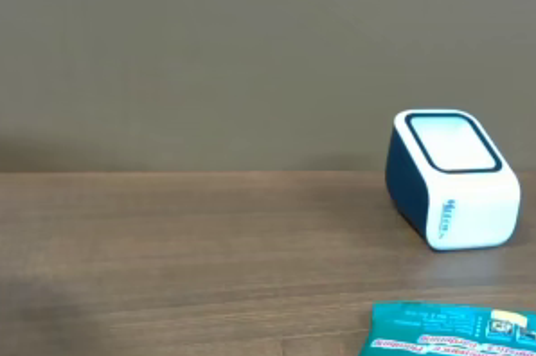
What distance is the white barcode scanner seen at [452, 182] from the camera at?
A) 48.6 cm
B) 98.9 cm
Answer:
A) 48.6 cm
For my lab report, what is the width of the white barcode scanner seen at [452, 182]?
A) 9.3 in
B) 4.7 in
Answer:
B) 4.7 in
